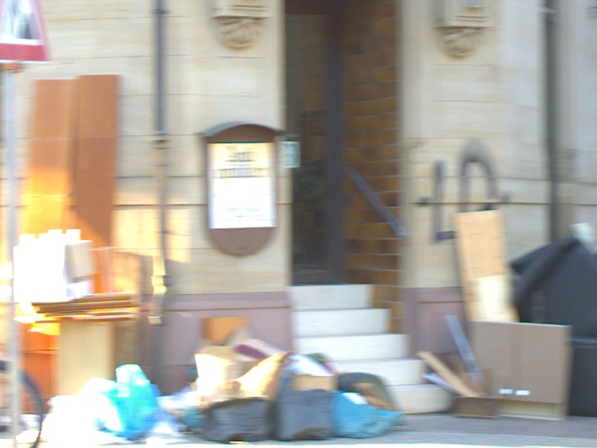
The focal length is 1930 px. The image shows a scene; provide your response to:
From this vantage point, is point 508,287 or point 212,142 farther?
point 508,287

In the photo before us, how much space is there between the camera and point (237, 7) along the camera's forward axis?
45.6 feet

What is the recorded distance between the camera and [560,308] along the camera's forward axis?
1501 centimetres

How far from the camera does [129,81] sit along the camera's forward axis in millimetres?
14014

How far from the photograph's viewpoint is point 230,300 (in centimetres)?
1403

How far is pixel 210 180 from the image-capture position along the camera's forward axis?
1397 cm

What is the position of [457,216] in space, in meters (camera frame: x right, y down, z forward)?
(1.22, -0.05, 14.92)

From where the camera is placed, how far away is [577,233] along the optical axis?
58.0 feet

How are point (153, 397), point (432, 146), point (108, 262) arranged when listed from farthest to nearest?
point (432, 146)
point (108, 262)
point (153, 397)

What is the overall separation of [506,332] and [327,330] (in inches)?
54.2

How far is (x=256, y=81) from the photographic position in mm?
14131

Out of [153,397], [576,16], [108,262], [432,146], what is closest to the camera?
[153,397]

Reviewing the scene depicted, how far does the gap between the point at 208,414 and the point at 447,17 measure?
3.77 meters

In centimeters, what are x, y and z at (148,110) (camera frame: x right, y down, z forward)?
(-109, -82, 1399)

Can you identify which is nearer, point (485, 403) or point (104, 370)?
point (104, 370)

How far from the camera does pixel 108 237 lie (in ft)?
45.6

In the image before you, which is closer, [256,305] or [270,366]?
[270,366]

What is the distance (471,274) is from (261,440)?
301 cm

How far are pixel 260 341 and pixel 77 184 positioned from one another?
5.72 feet

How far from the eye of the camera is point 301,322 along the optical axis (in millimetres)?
14207

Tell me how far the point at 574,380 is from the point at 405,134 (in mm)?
2326

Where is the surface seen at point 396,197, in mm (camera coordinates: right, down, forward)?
(771, -210, 15267)

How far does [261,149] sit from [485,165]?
2023 mm
